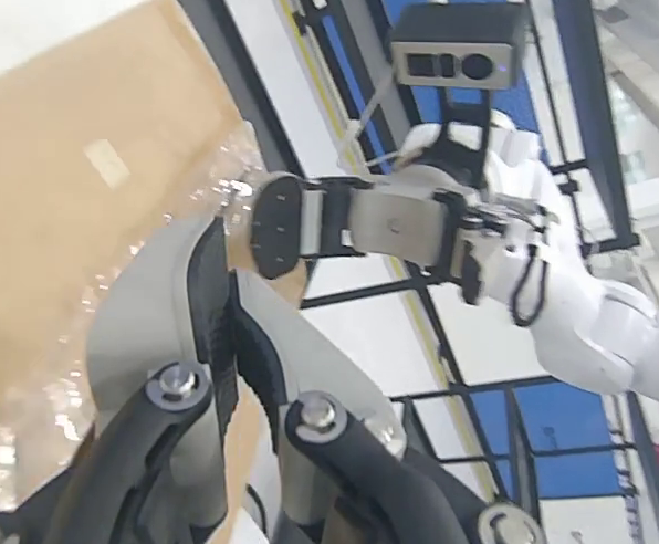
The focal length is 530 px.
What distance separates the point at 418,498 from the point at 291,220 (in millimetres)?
233

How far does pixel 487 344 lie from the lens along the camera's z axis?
3796mm

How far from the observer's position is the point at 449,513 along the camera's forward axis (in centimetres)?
7.4

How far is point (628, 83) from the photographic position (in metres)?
5.087

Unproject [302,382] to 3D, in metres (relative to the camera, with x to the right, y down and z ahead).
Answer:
(-0.005, 0.020, 0.098)

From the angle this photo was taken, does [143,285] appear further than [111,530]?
Yes

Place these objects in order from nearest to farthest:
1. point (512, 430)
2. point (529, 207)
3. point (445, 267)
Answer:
point (445, 267), point (529, 207), point (512, 430)

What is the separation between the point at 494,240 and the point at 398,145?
2.594 feet

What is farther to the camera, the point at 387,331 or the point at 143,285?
the point at 387,331

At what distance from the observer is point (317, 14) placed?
9.617ft

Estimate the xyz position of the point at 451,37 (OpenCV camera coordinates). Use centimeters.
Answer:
(6.2, -12.0, 27.8)

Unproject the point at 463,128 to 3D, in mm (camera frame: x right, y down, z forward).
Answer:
(89, -95, 364)

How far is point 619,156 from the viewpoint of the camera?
0.895 meters

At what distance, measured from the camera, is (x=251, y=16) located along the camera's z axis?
2460 mm

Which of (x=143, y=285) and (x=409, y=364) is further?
(x=409, y=364)

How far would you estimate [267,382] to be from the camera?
0.335 ft

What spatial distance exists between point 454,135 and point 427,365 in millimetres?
3360

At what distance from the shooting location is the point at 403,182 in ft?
1.081

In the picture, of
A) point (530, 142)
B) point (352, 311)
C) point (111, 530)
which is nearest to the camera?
point (111, 530)

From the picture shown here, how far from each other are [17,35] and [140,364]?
43.3 centimetres

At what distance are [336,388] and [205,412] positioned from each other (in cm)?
2.4

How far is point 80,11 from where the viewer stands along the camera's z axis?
0.479 metres
